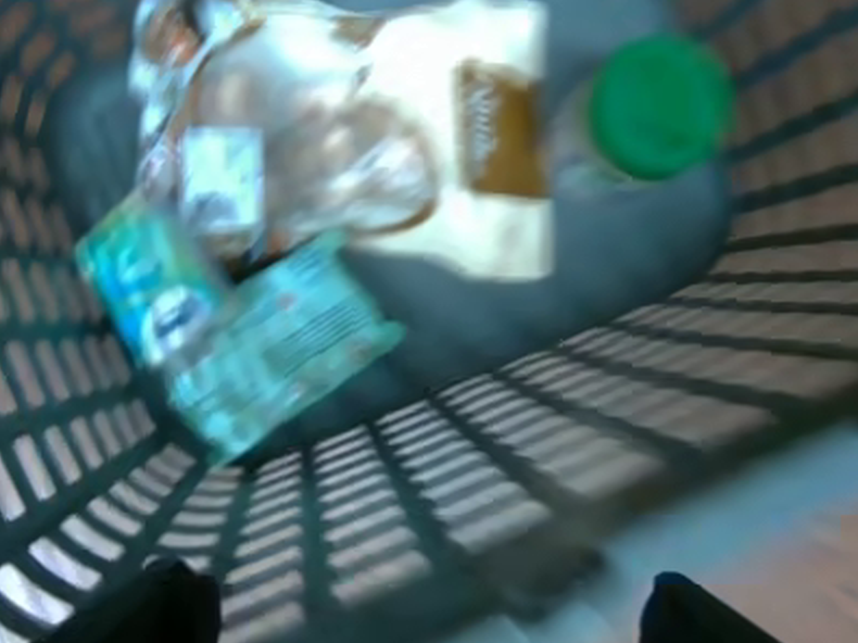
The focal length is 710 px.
Q1. If the green-capped bottle located at (659, 101) started tipping sideways toward the teal packet located at (242, 331), which side of the green-capped bottle located at (659, 101), right or left as the camera sees it, would need a brace?
A1. left

Q2. To push the teal packet located at (242, 331) toward the green-capped bottle located at (659, 101), which side of the teal packet located at (242, 331) does my hand go on, right or left, from the camera's view?
A2. left

